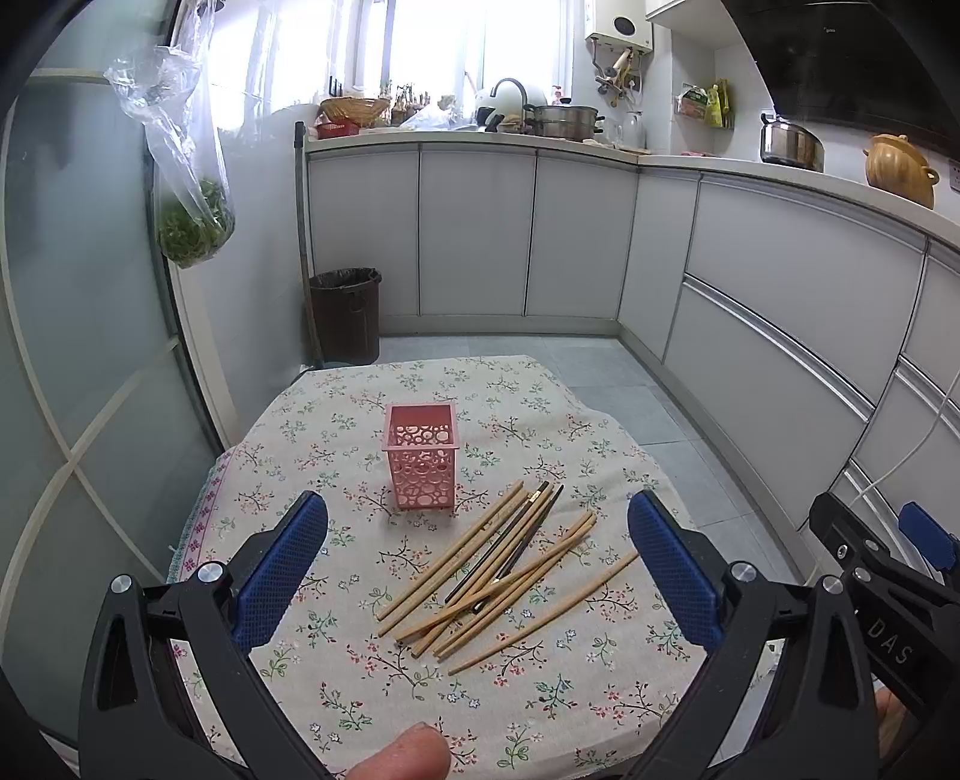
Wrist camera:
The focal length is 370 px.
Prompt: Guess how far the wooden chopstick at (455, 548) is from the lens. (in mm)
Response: That's 365 millimeters.

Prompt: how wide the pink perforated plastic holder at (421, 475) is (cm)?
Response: 6.9 centimeters, roughly.

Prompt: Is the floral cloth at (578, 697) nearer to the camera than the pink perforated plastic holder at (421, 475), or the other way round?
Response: That's the floral cloth.

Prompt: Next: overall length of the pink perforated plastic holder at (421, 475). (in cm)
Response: I'd put the pink perforated plastic holder at (421, 475) at 12.1 centimeters.

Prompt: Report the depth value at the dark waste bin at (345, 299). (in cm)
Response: The dark waste bin at (345, 299) sits about 105.0 centimeters away.

